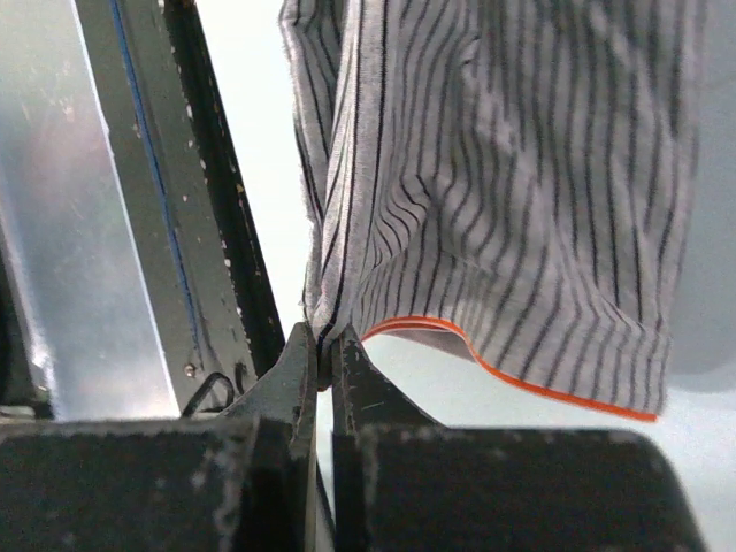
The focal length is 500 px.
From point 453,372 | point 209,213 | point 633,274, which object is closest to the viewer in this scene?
point 633,274

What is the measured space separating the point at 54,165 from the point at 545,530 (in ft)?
1.908

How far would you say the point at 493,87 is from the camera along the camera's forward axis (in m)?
0.176

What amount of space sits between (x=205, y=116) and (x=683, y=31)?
26.9 cm

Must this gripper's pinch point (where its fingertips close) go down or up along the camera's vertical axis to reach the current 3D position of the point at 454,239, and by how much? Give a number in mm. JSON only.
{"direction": "up", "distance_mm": 31}

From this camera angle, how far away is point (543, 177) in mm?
171

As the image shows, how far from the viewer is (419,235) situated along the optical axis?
0.178 m

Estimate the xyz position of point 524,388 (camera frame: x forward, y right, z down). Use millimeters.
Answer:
(164, 50, 36)

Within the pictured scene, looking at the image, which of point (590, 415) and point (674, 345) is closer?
point (674, 345)

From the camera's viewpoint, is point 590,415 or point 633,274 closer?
point 633,274

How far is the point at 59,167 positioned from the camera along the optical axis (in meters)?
0.478

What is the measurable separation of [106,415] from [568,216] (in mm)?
521

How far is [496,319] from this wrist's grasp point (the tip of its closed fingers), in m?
0.059

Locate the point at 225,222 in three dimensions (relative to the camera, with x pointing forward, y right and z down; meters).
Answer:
(0.322, -0.095, -0.036)

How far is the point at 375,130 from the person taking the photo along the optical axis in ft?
0.456

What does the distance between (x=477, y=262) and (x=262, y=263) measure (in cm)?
16.9

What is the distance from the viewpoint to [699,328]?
0.532 ft

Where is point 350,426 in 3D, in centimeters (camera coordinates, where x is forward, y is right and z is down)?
(7.7, -0.3, 2.3)

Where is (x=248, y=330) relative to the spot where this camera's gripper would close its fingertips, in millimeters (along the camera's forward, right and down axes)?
(169, -66, 18)

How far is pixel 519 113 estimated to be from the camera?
0.174 meters

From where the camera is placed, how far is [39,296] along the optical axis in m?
0.597

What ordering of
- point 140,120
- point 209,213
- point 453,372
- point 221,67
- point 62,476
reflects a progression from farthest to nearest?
point 140,120 → point 209,213 → point 221,67 → point 453,372 → point 62,476

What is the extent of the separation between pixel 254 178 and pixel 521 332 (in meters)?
0.187

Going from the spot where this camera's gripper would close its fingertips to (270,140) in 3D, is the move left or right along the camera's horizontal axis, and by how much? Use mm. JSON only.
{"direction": "left", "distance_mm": 43}

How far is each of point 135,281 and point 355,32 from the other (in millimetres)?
348

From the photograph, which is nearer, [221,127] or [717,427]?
[717,427]

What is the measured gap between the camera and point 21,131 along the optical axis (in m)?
0.539
